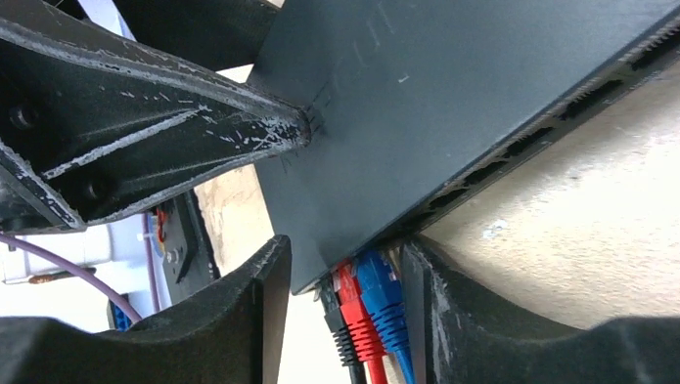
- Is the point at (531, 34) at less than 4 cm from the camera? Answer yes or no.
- no
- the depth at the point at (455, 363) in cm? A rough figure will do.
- roughly 8 cm
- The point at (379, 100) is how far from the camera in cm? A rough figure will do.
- roughly 12 cm
